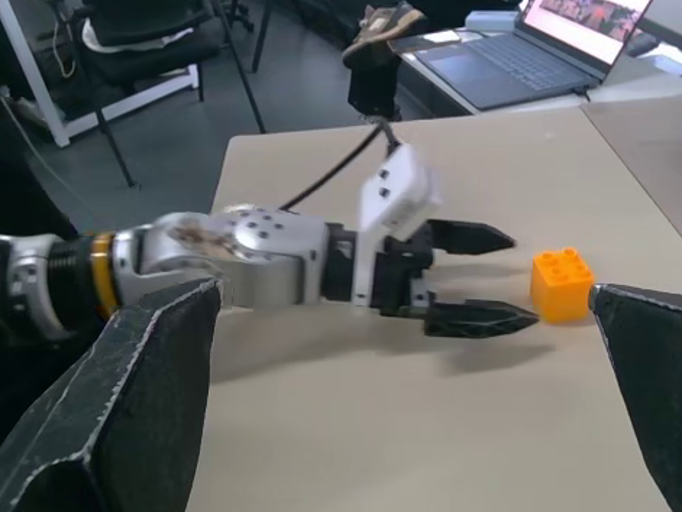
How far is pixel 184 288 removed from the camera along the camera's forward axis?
0.310ft

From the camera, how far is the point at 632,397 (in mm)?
90

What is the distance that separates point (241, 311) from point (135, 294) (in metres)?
0.085

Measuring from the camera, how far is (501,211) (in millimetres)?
487

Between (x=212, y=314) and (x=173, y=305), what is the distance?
2.0 centimetres

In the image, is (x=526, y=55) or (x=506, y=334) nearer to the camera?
(x=506, y=334)

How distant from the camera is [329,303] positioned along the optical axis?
423 millimetres

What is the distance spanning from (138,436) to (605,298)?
0.077 meters

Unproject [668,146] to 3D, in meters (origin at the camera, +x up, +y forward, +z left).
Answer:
(0.107, 0.544, -0.320)

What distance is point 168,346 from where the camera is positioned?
0.078 m

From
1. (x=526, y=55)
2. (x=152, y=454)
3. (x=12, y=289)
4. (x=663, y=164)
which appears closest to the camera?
(x=152, y=454)

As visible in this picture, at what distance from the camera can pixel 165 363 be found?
0.253ft

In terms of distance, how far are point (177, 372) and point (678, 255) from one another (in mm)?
442

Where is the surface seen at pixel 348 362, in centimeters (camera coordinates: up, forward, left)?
(-6.9, 37.9, -0.5)

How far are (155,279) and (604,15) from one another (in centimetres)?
101.5

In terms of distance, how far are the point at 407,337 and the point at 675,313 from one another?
0.315m

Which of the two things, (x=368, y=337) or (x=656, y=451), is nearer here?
(x=656, y=451)

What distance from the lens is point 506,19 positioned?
129.0 centimetres

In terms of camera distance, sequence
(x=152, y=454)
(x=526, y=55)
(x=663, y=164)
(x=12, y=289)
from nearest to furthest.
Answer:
(x=152, y=454)
(x=12, y=289)
(x=663, y=164)
(x=526, y=55)

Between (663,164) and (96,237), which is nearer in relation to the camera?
(96,237)

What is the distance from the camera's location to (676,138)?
0.557m

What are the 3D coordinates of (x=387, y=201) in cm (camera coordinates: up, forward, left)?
(3.3, 34.7, -2.9)

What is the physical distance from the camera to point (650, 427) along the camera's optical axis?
8.5 cm
